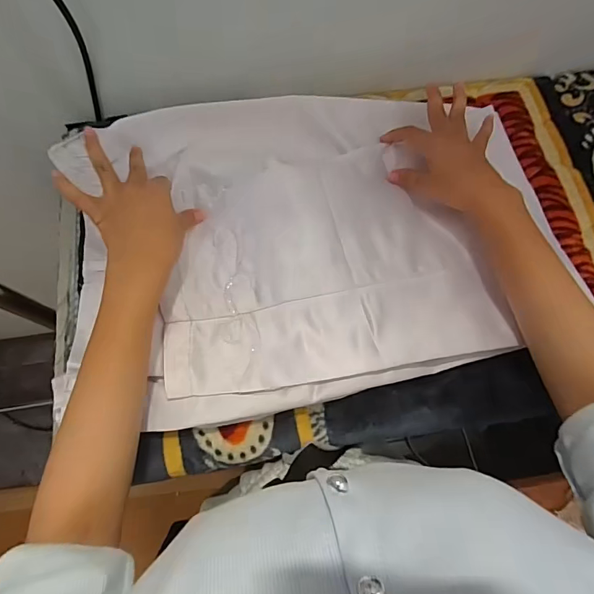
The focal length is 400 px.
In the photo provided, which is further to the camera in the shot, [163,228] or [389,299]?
[389,299]

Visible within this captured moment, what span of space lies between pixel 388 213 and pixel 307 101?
0.521 feet

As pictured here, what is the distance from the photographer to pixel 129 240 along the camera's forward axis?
0.328 m

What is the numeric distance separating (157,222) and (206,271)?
0.071m

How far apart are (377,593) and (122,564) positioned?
0.168m

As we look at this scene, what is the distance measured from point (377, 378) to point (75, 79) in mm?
444

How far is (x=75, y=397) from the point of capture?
0.298 metres

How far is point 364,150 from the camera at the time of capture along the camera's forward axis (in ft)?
1.508

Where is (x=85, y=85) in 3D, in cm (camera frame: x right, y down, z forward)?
(-23.3, -23.3, 42.6)

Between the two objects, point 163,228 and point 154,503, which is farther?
point 154,503

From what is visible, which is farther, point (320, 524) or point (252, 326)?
point (252, 326)

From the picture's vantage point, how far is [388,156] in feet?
1.498

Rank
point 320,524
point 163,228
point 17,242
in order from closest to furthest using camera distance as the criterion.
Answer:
1. point 320,524
2. point 163,228
3. point 17,242

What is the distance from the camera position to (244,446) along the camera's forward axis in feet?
1.207

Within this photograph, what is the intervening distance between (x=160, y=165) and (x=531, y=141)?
0.438m

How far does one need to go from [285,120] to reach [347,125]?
72 millimetres

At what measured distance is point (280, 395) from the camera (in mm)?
358

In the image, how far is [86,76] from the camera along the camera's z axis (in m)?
0.418

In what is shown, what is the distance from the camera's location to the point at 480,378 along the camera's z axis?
38.3 cm

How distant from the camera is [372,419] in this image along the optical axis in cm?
38.1

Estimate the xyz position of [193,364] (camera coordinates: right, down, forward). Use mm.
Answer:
(-94, 61, 362)

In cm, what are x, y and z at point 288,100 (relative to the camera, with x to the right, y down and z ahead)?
(-1.0, -22.4, 45.0)

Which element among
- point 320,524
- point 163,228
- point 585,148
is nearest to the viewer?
point 320,524
